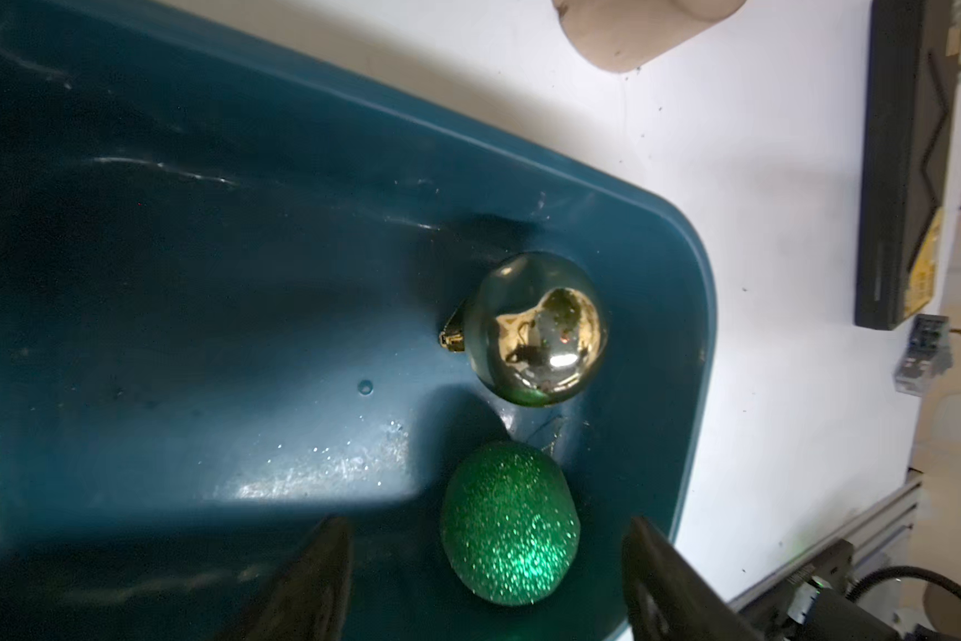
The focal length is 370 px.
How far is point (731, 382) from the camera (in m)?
0.269
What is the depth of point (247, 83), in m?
0.076
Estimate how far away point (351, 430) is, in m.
0.152
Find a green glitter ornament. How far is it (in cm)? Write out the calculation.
Location: (508, 516)
Endpoints: (442, 510), (579, 536)
Span in pixels = sqrt((579 - 442)^2 + (536 - 510)^2) = 139 px
Physical span: about 5.6 cm
Distance from the camera = focal length * physical span / span in pixels = 370 * 5.6 / 139 = 14.9 cm
